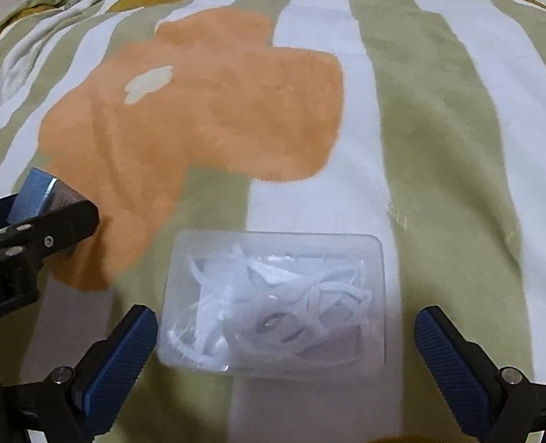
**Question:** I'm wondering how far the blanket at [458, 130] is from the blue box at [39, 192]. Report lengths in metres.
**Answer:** 0.229 metres

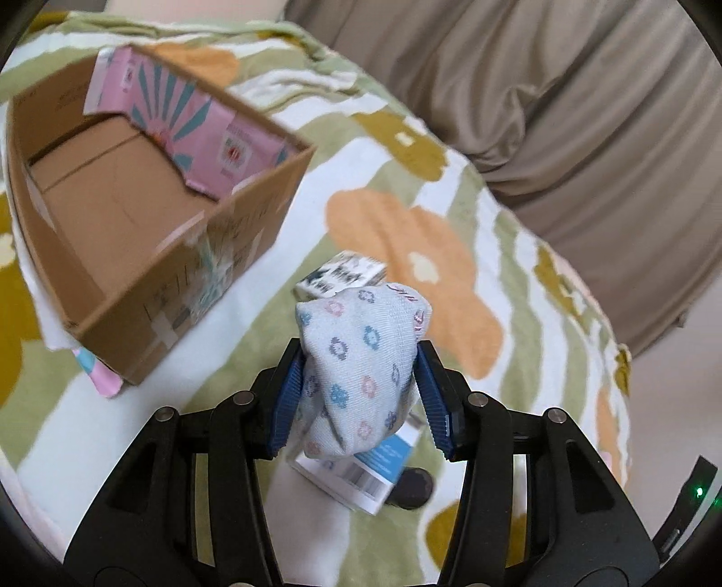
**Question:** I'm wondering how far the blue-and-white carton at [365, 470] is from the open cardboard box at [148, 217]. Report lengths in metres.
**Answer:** 0.258 metres

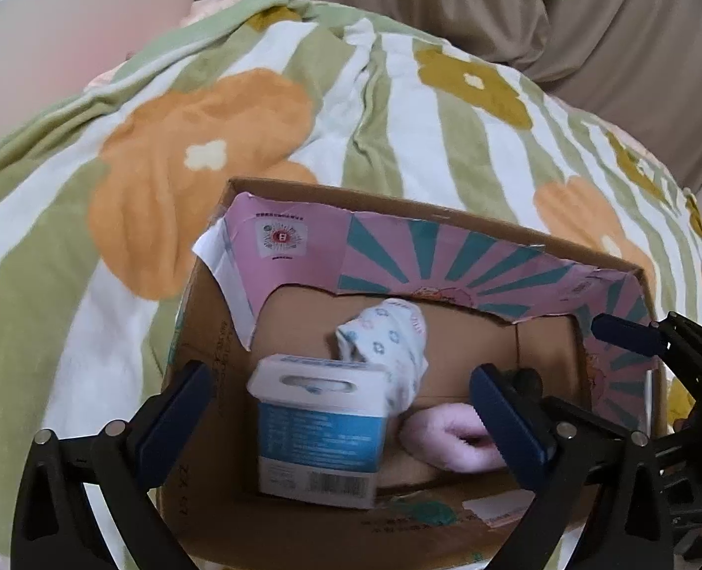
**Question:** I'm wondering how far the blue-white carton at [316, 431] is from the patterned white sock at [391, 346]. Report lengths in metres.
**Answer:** 0.066 metres

